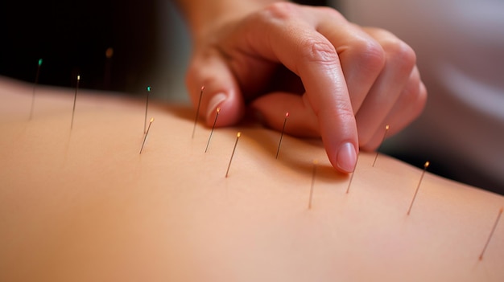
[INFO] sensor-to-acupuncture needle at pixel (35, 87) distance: 13.7 in.
